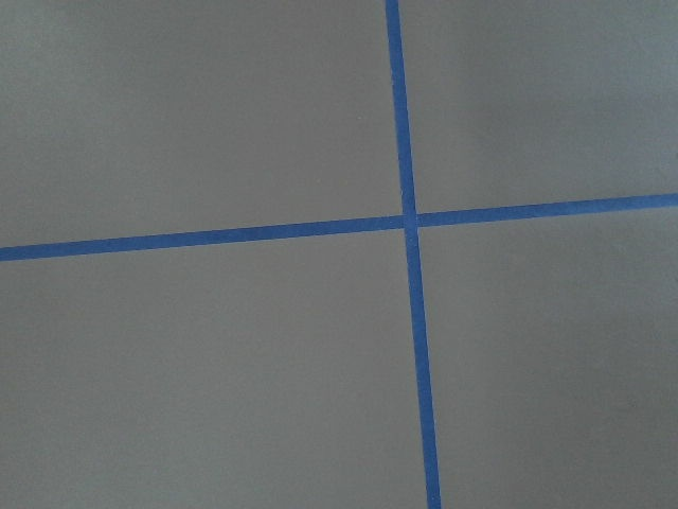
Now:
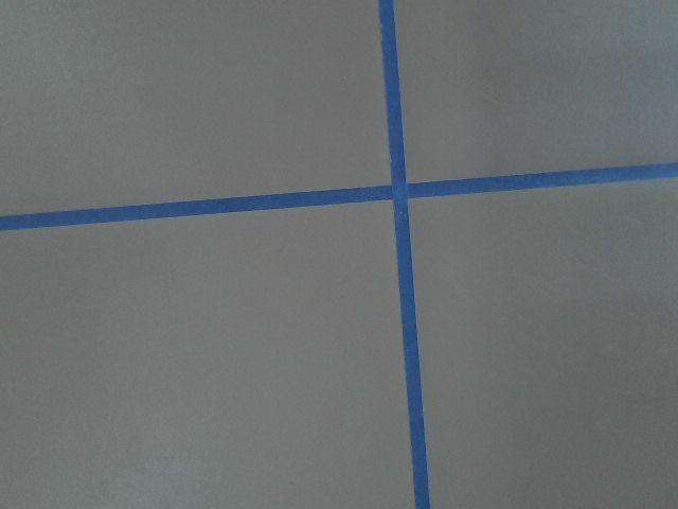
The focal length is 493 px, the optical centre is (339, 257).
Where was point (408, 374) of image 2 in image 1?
[419, 389]
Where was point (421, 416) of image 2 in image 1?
[432, 427]
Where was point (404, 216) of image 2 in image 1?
[414, 244]
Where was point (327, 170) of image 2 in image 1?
[344, 201]
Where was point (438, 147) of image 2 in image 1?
[444, 181]
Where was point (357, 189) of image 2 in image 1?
[371, 219]
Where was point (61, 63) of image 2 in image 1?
[96, 102]
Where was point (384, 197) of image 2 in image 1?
[396, 226]
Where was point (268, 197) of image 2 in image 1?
[290, 227]
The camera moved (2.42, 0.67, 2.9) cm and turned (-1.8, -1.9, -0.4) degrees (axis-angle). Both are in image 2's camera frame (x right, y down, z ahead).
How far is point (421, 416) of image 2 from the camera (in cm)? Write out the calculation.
In image 1: (432, 427)
Lens distortion: small
With the camera's turn undone = (432, 427) rotated by (1.8, 1.9, 0.4) degrees = (447, 412)
Shift in x = 447 - 421 = 26 px
Pixels from centre = 447 - 339 = 108 px
Depth = (focal length * move right - pixels from centre * move ahead) / shift = (493 * 2.42 - 108 * 2.9) / 26 = (1193.06 - 313.2) / 26 = 879.86 / 26 = 33.8 cm
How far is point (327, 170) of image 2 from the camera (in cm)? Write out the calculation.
In image 1: (344, 201)
Lens distortion: small
With the camera's turn undone = (344, 201) rotated by (1.8, 1.9, 0.4) degrees = (361, 185)
Shift in x = 361 - 327 = 34 px
Pixels from centre = 361 - 339 = 22 px
Depth = (focal length * move right - pixels from centre * move ahead) / shift = (493 * 2.42 - 22 * 2.9) / 34 = (1193.06 - 63.8) / 34 = 1129.26 / 34 = 33.2 cm
